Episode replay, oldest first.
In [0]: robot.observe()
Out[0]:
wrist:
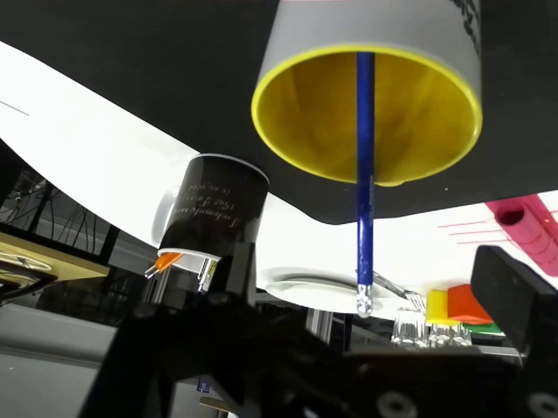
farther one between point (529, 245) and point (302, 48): point (529, 245)
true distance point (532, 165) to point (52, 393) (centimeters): 430.9
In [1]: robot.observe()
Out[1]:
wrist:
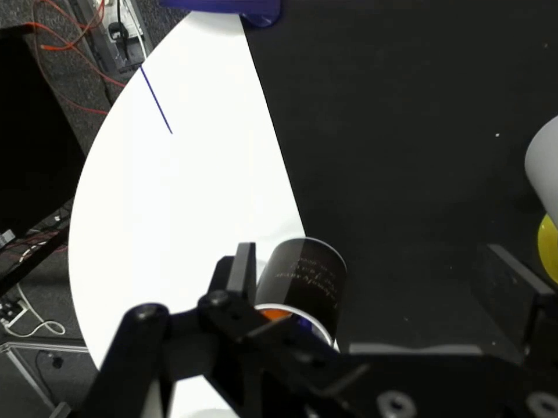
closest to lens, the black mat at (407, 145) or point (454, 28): point (454, 28)
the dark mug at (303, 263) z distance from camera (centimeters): 37.9
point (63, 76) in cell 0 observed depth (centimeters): 31.9
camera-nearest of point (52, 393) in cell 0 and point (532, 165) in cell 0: point (532, 165) in cell 0
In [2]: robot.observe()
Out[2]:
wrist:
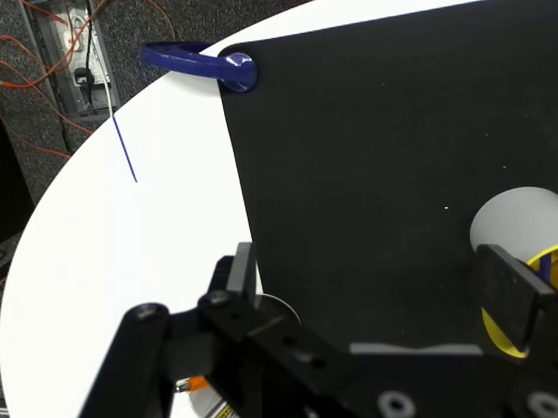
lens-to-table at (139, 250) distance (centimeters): 42.4
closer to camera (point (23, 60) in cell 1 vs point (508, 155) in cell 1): point (508, 155) in cell 1
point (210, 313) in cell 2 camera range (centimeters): 10.9
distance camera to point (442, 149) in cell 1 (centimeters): 33.0
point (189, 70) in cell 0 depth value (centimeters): 28.1
